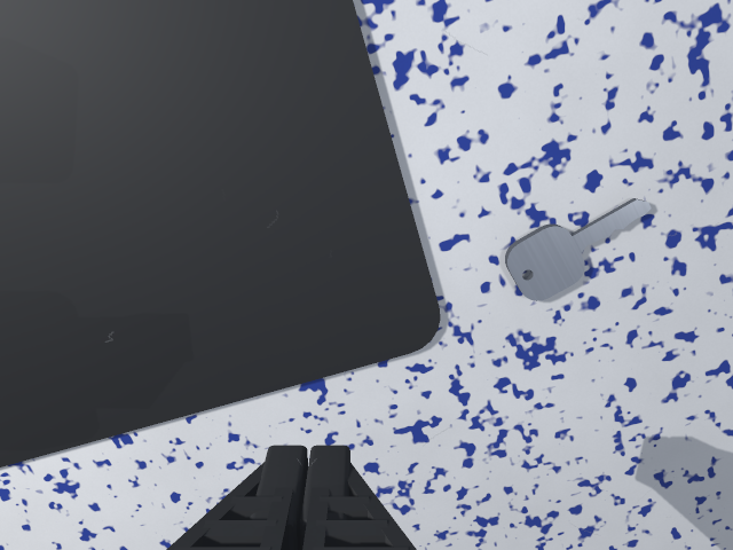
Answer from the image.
how far between the key at <562, 251> and pixel <112, 394>
Answer in m. Round it. Number only.
0.18

Camera-to-pixel <72, 358> range in m? Round it. Number only.
0.20

Does pixel <182, 249> appear closer to the camera than pixel <478, 473> in this picture?
yes

is pixel <88, 394> closer than 0.3 metres to the camera
yes

Which of pixel <385, 468> and pixel <354, 149> is at the front, depth-wise?
pixel <354, 149>

What distance is the key at <562, 251> from the camera at in m? Round it. Number only.
0.18

Give me the range from the camera to pixel <112, 394>. Answer in m. Round it. Number only.
0.20

